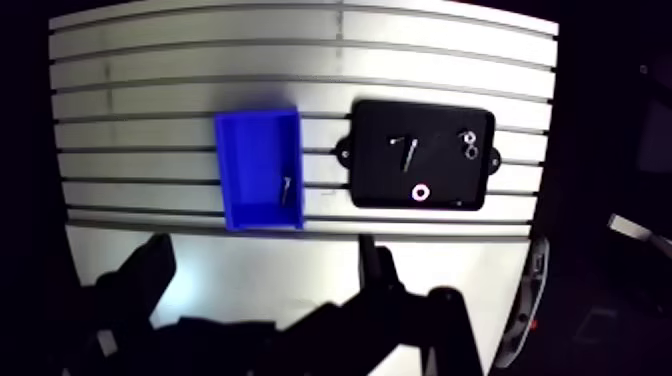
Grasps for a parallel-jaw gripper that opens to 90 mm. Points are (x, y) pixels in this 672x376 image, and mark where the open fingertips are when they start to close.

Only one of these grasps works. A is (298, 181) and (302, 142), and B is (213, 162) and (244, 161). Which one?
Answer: B

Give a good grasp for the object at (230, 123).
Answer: [[209, 177], [250, 159]]

